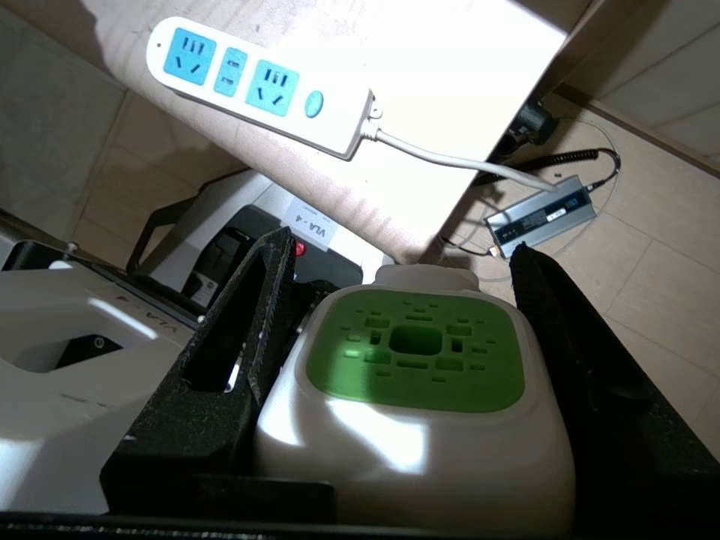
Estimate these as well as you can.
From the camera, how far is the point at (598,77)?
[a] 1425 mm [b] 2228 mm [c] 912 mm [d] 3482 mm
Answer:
c
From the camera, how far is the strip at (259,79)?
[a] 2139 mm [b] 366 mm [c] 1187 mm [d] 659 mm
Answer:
b
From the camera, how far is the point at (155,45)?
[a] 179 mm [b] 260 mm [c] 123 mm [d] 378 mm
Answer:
d
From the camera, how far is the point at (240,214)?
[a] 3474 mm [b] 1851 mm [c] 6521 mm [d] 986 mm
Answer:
d
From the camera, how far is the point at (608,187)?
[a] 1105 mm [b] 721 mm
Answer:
a
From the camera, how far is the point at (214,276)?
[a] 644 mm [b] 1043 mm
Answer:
b
